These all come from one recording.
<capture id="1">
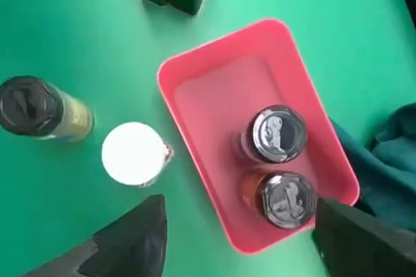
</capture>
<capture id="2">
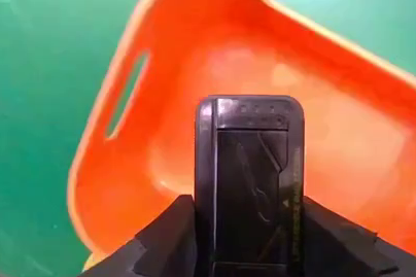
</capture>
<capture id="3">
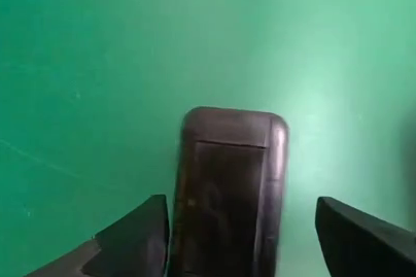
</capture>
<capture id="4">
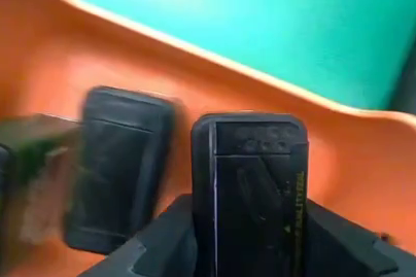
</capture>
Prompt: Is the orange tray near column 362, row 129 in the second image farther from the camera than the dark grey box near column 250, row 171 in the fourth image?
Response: yes

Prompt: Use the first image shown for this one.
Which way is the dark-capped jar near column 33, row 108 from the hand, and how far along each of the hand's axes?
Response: 14.1 centimetres left, 0.0 centimetres up and 14.1 centimetres forward

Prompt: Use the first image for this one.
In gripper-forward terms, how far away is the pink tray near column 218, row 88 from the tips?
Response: approx. 26.5 centimetres

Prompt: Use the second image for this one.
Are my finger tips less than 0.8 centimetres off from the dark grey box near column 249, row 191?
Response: no

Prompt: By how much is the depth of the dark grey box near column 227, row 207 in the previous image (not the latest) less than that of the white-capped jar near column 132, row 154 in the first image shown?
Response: 15.2 centimetres

